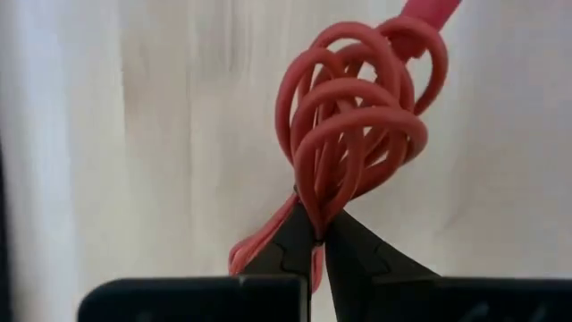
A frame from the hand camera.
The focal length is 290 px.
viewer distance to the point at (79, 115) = 0.189 meters
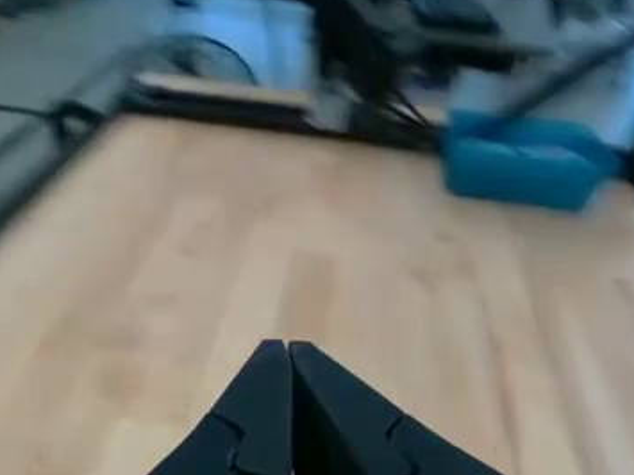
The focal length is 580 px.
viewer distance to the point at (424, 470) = 0.062 meters
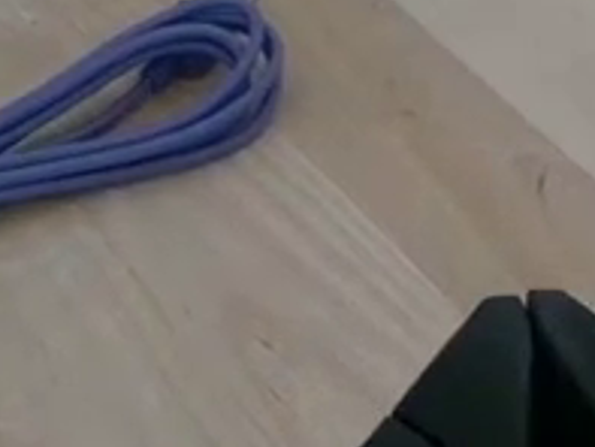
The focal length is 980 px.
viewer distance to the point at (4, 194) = 0.209 meters
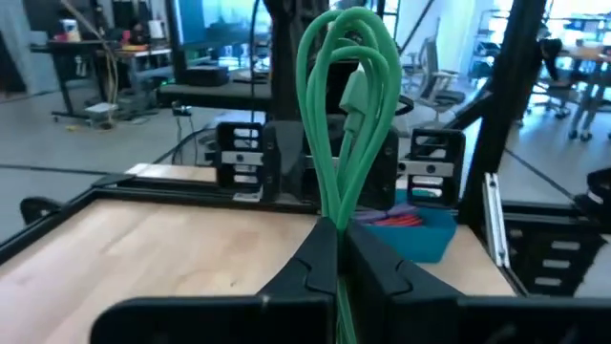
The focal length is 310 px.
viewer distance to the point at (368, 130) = 0.100 meters
